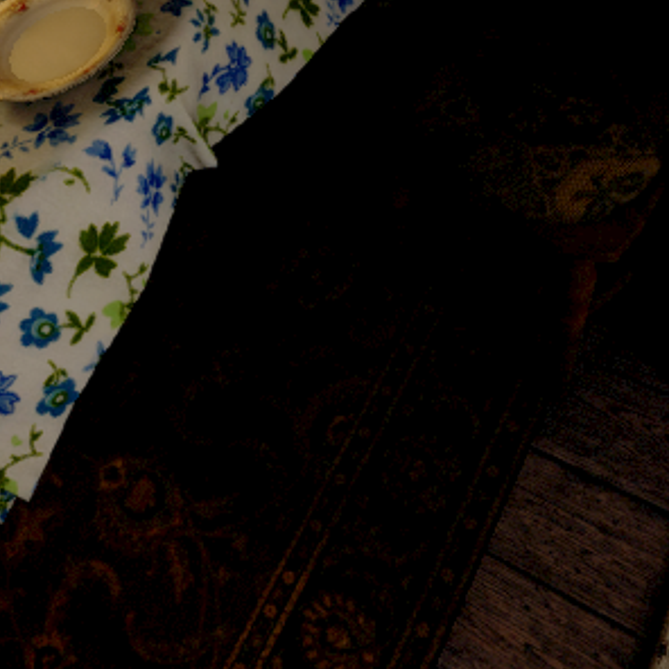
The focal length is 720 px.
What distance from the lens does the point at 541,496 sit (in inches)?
62.0

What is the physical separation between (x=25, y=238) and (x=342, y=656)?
996mm

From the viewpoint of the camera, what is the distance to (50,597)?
162 cm

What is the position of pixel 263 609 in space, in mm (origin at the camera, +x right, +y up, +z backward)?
(-157, -534, -1552)

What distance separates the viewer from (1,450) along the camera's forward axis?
109 cm

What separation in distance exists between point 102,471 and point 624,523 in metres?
1.11

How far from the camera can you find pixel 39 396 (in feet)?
3.69

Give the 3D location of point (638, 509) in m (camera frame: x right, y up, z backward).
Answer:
(0.57, -0.31, -1.54)

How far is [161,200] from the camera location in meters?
1.16

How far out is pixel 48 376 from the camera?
112cm

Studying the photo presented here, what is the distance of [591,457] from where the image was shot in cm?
159

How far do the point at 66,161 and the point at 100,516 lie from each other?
0.95 m

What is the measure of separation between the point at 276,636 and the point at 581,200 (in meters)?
1.01

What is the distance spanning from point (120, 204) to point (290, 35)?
1.66 ft

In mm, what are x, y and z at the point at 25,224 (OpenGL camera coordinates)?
(-456, 164, -1003)

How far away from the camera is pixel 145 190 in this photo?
1.11 metres

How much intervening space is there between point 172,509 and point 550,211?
1.04m

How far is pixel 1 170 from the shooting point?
99 cm
